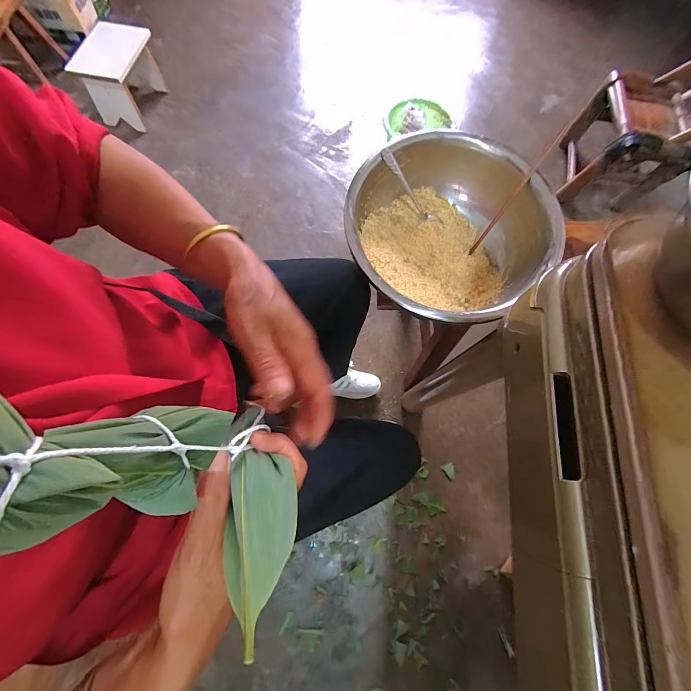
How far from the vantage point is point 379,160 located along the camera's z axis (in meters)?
0.513

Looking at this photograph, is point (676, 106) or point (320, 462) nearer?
point (320, 462)

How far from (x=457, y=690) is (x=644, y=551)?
89.1 cm

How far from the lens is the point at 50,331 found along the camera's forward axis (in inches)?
7.07

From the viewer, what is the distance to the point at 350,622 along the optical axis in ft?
2.625

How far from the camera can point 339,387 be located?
908 millimetres

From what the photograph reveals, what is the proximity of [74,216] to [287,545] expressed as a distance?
0.321 m

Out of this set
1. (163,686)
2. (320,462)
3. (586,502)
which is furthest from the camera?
(320,462)

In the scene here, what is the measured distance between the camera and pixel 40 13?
1426 millimetres

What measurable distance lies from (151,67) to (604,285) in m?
1.913

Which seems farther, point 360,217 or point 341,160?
point 341,160

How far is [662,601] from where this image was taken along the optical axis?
0.185m

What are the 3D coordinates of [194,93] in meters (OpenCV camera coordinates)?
(-0.700, -1.170, 1.475)

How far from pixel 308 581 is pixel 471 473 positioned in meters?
0.534

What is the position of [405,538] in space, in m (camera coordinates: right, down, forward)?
(0.163, 0.525, 0.863)

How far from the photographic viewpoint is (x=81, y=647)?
255mm

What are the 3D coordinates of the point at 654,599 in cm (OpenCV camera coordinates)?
(18.3, 15.0, 18.8)

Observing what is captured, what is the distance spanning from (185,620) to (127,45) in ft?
6.536

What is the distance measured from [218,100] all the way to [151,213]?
5.270 ft

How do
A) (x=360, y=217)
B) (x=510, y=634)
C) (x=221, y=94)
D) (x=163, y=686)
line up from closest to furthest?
1. (x=163, y=686)
2. (x=360, y=217)
3. (x=510, y=634)
4. (x=221, y=94)

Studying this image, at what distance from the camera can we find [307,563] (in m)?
0.837

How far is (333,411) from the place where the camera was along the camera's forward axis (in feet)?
0.775

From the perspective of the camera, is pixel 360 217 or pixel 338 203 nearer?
pixel 360 217
